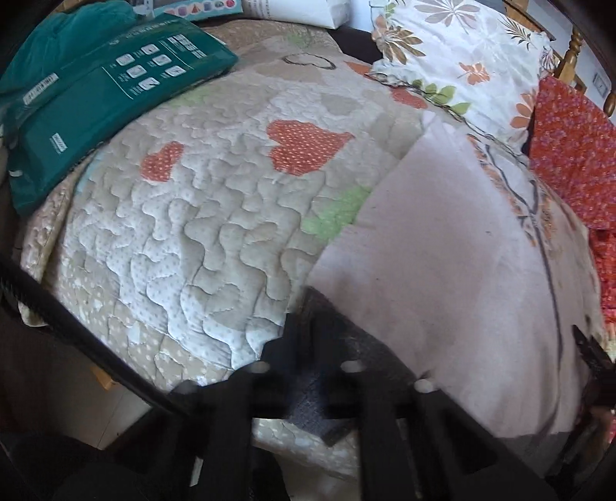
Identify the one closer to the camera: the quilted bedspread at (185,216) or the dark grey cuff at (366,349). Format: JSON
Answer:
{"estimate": "dark grey cuff"}
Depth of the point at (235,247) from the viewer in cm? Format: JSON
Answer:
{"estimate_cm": 13.7}
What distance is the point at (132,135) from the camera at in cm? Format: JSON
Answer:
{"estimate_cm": 16.3}
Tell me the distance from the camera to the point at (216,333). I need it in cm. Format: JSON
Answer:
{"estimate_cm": 12.0}
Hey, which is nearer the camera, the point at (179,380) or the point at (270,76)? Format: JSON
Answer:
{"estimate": "point at (179,380)"}
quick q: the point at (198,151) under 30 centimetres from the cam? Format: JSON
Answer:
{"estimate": true}
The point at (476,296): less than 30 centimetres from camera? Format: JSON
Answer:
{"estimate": true}
